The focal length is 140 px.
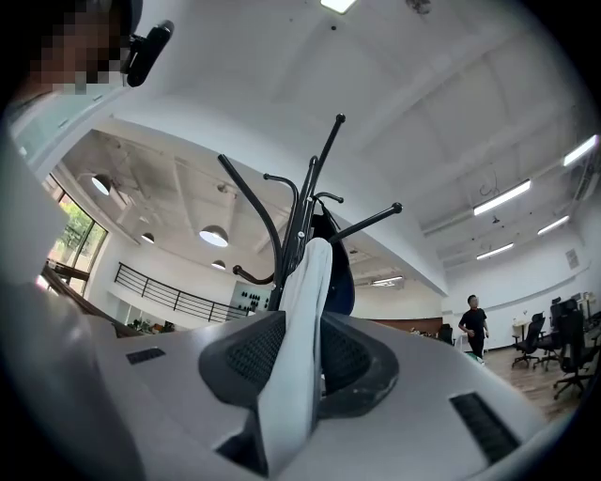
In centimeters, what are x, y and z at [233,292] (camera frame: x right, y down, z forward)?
(-284.3, 213.0, 545.9)

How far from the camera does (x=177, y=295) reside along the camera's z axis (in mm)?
4193

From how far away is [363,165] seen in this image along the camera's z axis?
204.8 cm

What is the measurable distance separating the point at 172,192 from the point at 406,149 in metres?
5.455

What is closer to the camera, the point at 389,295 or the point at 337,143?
the point at 337,143

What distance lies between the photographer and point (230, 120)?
3.230 ft

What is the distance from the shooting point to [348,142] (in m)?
1.924

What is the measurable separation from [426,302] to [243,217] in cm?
705.5

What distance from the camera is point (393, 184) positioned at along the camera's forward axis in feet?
7.689

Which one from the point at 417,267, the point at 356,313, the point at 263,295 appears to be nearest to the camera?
the point at 417,267

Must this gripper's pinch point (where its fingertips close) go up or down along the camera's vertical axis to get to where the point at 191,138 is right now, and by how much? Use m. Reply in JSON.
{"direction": "up", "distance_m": 0.787}

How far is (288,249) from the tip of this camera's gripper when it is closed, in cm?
14.0

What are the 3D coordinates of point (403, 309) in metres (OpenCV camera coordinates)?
(4.010, 2.650, 4.553)

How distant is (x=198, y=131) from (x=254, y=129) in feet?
1.733

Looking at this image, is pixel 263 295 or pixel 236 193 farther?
pixel 263 295

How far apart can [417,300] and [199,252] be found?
8710mm

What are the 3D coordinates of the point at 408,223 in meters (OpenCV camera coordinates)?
(2.070, -0.366, 2.357)

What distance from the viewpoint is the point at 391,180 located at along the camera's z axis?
7.546ft

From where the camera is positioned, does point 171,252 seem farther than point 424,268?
Yes

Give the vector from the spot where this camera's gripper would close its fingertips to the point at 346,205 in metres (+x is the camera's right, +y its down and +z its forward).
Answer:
(0.469, -0.423, 1.258)

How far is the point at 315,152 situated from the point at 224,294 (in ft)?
19.370

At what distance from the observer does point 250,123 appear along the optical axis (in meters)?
1.099

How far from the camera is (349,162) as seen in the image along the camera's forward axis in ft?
5.978

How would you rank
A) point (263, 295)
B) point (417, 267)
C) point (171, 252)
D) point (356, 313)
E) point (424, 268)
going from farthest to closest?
point (263, 295), point (356, 313), point (171, 252), point (424, 268), point (417, 267)

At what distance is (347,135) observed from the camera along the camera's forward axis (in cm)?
183.8

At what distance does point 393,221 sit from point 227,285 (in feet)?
19.761

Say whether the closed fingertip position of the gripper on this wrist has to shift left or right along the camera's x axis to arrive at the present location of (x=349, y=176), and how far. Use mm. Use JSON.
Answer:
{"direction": "right", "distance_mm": 625}
